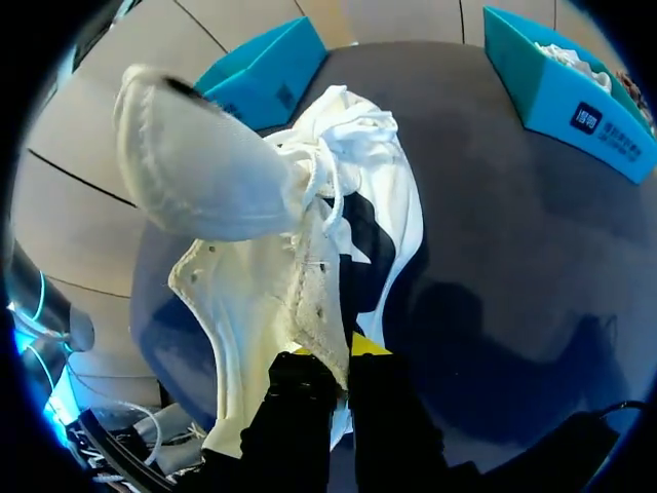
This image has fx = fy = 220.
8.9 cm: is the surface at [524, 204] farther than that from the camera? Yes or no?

Yes

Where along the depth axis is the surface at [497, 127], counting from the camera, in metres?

It's roughly 0.215 m from the lens.

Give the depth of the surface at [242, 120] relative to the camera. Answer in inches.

13.4 in from the camera.

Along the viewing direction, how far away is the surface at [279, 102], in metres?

0.305 m from the camera.

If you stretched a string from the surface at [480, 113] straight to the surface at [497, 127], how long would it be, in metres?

It comes to 0.036 m.

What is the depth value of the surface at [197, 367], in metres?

I'd say 0.289 m.

